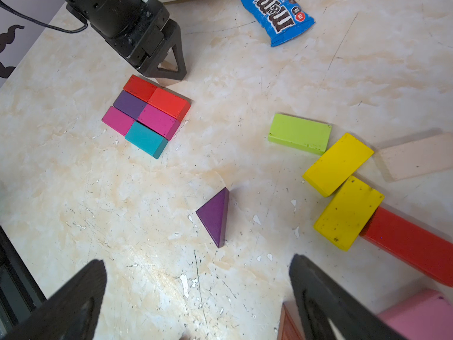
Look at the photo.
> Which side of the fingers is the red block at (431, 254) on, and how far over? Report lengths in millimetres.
right 190
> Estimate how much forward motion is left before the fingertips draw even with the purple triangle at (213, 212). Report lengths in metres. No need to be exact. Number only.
0.10
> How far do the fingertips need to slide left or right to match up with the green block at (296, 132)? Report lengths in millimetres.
right 111
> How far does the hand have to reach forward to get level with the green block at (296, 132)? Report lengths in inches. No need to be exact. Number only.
6
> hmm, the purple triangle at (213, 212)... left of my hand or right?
right
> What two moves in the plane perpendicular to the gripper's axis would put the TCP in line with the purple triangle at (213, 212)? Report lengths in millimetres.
right 16, down 59
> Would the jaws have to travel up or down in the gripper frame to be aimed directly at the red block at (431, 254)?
down
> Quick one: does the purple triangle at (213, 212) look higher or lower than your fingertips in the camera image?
higher
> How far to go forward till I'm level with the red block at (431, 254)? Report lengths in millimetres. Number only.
51
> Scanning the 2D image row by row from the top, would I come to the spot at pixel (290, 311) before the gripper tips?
no
